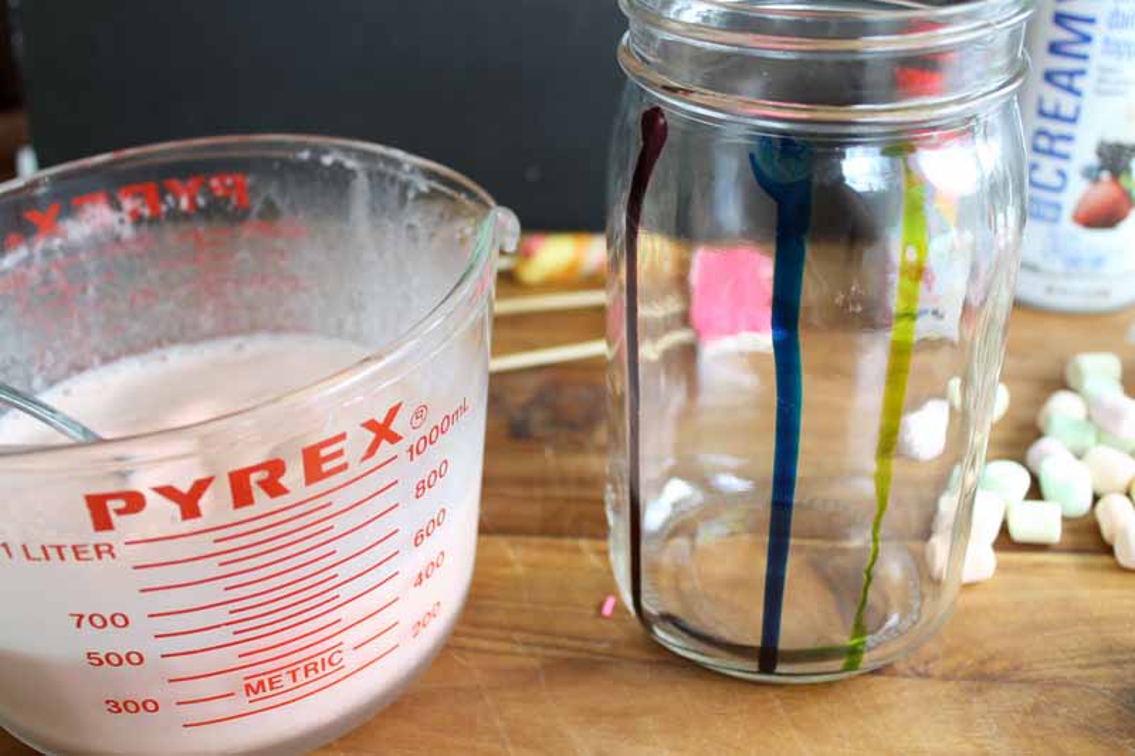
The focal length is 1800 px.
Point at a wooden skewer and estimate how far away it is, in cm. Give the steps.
Position in the image: (548, 356)
Endpoints: (488, 366), (606, 346)
Apparent span = sqrt((606 - 488)**2 + (366 - 346)**2) = 120 px
Real span ~ 3.4 cm
Distance from the camera = focal length * real span / apparent span = 1800 * 3.4 / 120 = 51.0 cm
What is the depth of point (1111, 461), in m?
0.450
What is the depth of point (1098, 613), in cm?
41.7
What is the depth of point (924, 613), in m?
0.410
